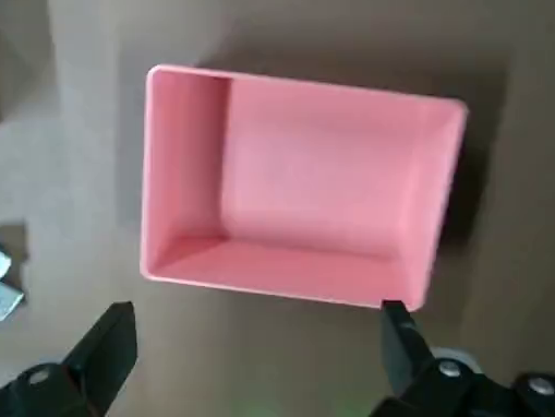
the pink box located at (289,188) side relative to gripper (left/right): right
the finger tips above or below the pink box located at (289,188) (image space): below
